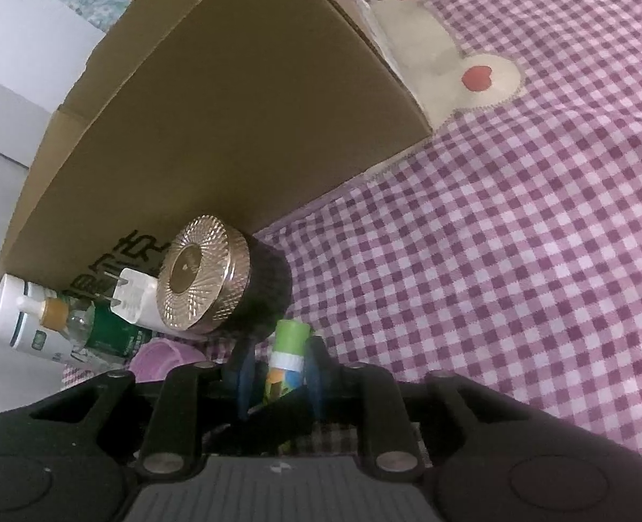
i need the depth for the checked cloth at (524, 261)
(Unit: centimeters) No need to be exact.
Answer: 13
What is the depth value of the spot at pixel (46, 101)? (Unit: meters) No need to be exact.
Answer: 0.86
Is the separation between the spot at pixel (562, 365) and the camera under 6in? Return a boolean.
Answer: True
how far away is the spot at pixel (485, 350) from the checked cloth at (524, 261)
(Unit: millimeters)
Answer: 34
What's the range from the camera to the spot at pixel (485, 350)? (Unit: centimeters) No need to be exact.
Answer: 13
